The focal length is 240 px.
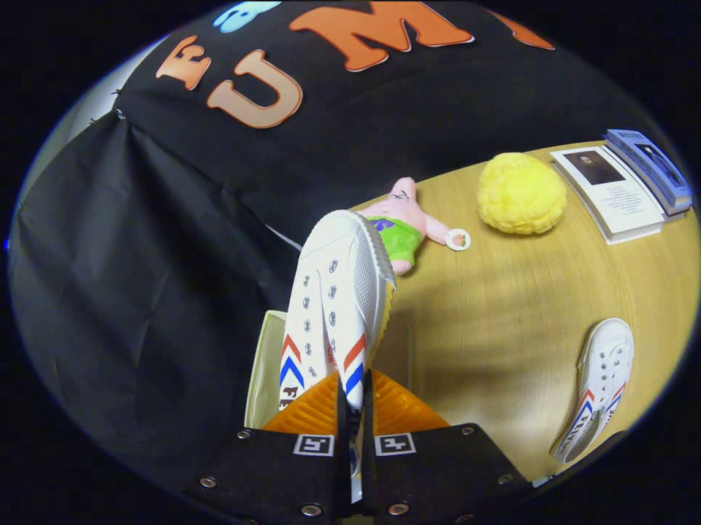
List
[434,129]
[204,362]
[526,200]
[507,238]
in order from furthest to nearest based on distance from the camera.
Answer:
[204,362]
[434,129]
[507,238]
[526,200]

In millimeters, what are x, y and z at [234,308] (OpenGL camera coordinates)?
(-413, -185, -768)

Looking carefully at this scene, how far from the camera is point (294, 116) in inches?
21.55

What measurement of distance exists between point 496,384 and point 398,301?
0.24 metres

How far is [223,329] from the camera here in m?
0.71

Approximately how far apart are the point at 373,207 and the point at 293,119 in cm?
42.3

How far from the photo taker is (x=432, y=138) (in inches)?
20.74

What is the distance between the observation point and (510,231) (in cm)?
32.5

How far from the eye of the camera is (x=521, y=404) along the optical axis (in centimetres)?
19.0

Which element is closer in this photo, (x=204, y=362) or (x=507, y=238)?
(x=507, y=238)

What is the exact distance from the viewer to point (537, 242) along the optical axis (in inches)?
11.96

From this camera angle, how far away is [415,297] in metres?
0.41

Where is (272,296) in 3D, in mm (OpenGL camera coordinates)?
(-299, -147, -877)

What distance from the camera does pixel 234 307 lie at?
0.77 metres

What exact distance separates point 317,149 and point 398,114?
27.4 cm

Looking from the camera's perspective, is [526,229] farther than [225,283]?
No

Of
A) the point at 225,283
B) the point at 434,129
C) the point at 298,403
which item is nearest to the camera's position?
the point at 298,403

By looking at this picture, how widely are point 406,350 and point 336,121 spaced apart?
0.65 metres

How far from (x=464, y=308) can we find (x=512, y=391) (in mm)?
166

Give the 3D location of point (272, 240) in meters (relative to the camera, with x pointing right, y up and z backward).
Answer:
(-0.317, 0.106, -0.940)

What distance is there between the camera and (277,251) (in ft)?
3.08

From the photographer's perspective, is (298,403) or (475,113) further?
(475,113)

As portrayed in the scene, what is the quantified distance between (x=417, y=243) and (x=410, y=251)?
2.4 cm
